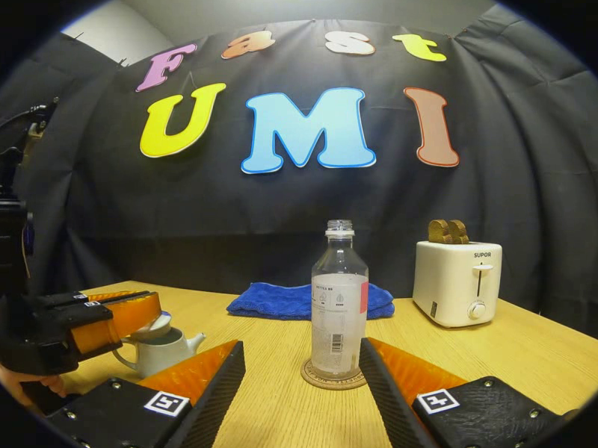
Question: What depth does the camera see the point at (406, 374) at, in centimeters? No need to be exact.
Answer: I'd estimate 8 cm.

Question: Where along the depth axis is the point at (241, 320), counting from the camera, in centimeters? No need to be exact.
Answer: About 44 cm.

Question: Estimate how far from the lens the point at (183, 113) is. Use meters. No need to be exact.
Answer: Somewhere near 0.69 m.

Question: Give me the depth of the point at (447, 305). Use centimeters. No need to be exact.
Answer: 34 cm.

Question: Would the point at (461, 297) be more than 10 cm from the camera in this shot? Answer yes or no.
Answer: Yes

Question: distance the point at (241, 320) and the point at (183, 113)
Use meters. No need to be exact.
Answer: I get 0.77 m.

